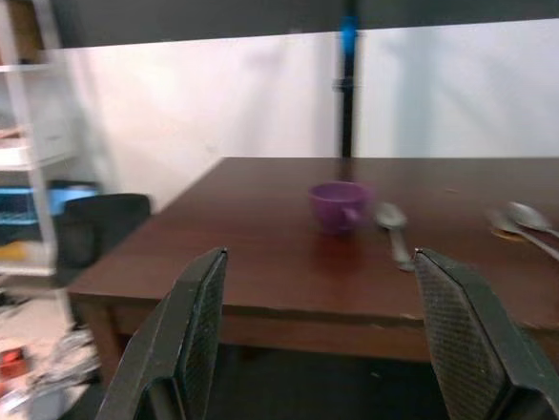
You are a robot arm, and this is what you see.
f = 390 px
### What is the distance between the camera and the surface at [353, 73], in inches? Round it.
~41in

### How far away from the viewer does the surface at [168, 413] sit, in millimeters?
~65mm

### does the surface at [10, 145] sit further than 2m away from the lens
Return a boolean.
false

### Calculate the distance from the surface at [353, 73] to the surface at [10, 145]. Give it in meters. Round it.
~1.12m

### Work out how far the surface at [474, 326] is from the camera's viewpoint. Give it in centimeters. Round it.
~8cm

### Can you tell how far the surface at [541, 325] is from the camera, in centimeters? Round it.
~37cm

